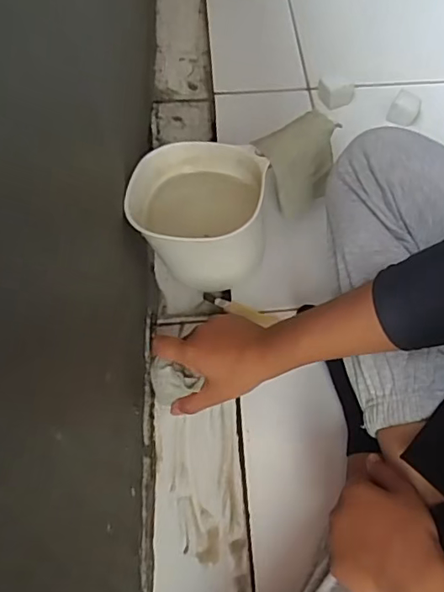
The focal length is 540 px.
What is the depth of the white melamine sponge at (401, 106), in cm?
80.6
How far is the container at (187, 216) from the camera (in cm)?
63.2
